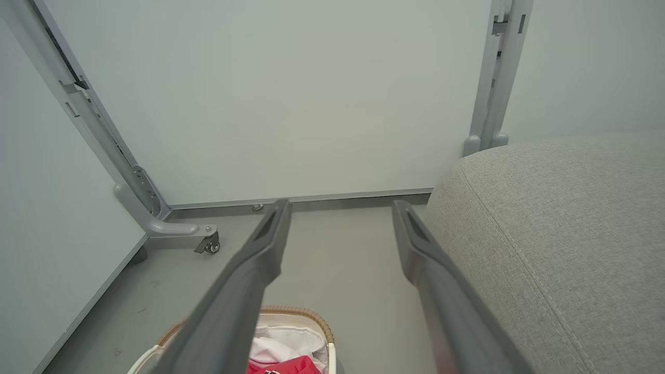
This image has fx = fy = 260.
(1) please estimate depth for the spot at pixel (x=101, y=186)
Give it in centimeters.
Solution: About 60.8 centimeters.
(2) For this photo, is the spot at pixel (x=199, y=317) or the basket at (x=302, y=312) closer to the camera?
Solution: The spot at pixel (x=199, y=317) is in front.
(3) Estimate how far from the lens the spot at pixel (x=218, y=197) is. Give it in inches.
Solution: 32.3 inches or so.
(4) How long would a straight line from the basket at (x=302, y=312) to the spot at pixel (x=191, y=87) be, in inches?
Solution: That's roughly 22.7 inches.
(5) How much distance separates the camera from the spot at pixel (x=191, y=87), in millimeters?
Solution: Somewhere near 619 millimeters.
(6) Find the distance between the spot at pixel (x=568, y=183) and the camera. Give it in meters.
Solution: About 0.283 meters from the camera.
